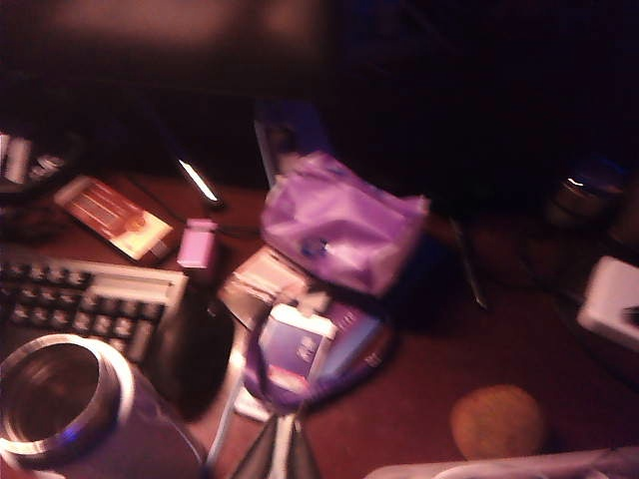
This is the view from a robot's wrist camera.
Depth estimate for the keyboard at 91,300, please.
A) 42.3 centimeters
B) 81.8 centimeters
A
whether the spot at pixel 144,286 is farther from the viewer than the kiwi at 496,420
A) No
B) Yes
B
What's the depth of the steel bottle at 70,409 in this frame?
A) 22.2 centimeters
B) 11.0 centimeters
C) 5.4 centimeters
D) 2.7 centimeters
A
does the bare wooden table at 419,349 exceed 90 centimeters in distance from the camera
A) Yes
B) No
B
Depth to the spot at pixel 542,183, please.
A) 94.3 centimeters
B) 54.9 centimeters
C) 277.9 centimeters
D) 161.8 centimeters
B
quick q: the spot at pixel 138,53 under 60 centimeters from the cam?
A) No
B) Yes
B
